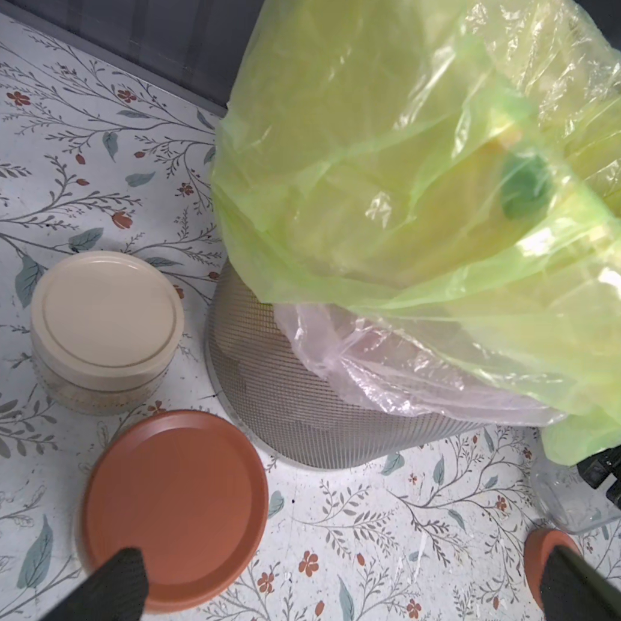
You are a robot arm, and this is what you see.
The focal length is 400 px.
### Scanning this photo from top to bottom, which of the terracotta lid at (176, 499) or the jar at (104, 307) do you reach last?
the terracotta lid

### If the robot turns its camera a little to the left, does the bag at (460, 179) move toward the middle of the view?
no

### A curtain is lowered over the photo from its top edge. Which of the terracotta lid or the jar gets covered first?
the jar

